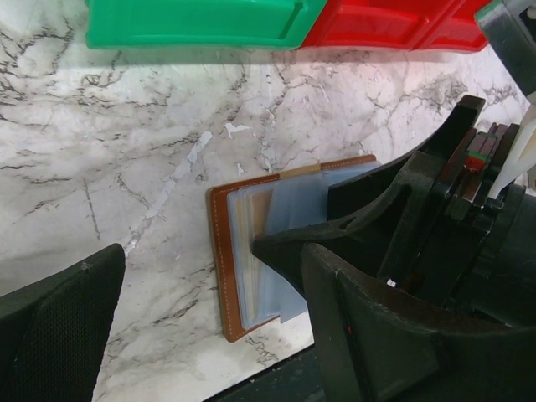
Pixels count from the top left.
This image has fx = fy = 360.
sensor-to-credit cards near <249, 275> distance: 0.240 meters
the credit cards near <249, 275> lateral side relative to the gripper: right
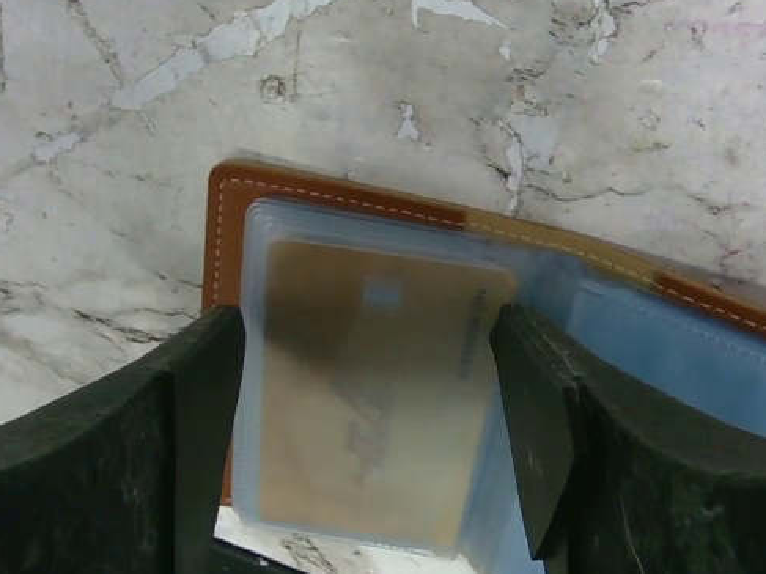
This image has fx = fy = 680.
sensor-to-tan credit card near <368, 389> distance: 0.163 meters
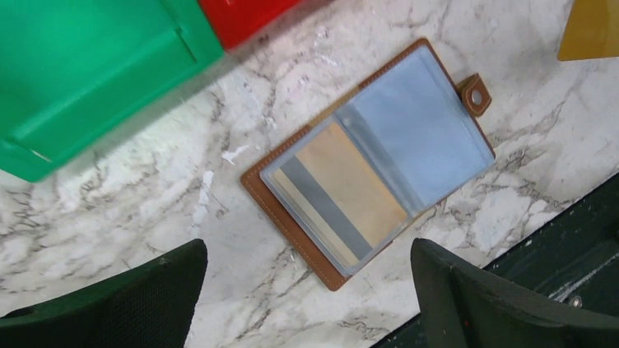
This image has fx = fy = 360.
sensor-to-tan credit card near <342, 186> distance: 0.239 meters
